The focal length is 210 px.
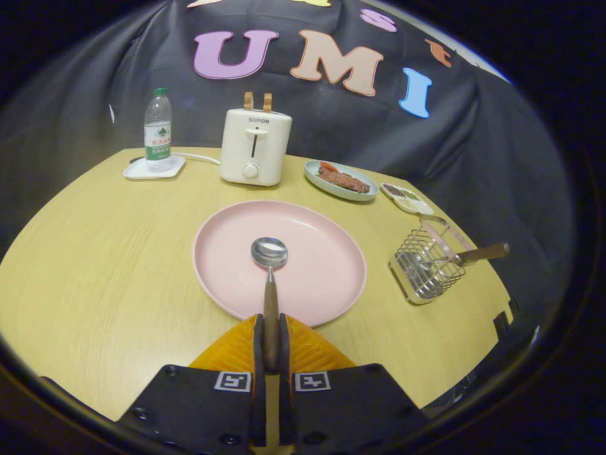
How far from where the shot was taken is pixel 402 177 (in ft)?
2.975

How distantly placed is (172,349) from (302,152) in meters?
0.801

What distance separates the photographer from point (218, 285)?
19.8cm

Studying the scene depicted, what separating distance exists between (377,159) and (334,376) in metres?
0.929

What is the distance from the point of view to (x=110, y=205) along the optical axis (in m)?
0.250

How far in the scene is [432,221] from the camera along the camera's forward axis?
11.25 inches

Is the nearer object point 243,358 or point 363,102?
point 243,358

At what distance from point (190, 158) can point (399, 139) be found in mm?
836

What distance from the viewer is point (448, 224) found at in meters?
0.278

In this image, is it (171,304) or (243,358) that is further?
(171,304)

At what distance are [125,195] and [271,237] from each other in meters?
0.306

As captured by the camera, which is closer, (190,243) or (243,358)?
(243,358)

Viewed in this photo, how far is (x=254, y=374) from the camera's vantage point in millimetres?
68

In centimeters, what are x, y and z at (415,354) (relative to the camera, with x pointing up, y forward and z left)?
(-17.5, 18.0, -14.9)

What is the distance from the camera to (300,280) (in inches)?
9.52

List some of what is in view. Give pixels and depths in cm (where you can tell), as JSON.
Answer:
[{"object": "spoon", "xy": [270, 278]}, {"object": "tilted wire cutlery holder", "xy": [425, 268]}, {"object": "pink plate", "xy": [226, 243], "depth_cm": 25.5}, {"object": "fork", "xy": [466, 254]}]

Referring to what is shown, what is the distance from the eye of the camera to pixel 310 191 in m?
0.479

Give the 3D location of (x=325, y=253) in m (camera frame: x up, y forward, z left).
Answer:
(-0.043, 0.293, -0.033)
